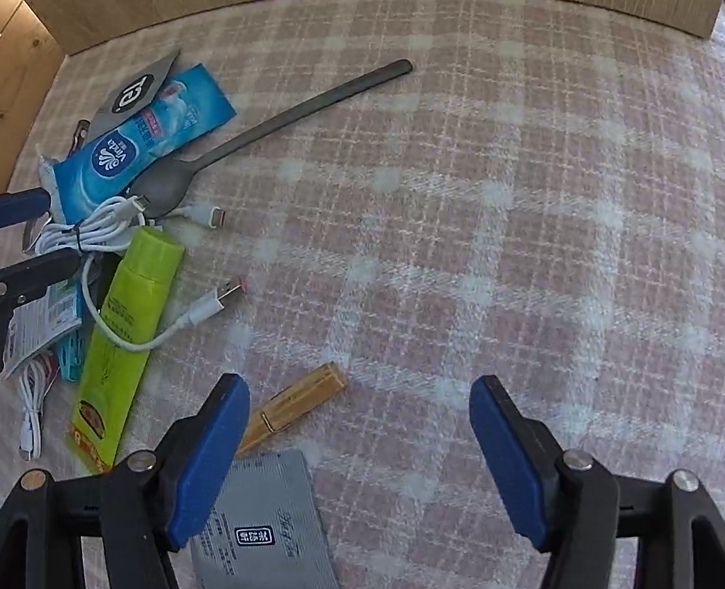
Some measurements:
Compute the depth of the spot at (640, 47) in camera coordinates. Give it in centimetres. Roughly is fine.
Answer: The depth is 16 cm.
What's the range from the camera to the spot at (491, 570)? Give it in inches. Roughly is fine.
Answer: Estimated at 5 in.
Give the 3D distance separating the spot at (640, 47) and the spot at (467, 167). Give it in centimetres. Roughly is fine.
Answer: roughly 14 cm
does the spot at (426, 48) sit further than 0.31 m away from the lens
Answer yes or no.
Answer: No
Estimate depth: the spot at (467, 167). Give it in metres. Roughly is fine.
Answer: I'd estimate 0.17 m.
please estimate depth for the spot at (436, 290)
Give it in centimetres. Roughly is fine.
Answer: The camera is 17 cm from the spot at (436, 290).
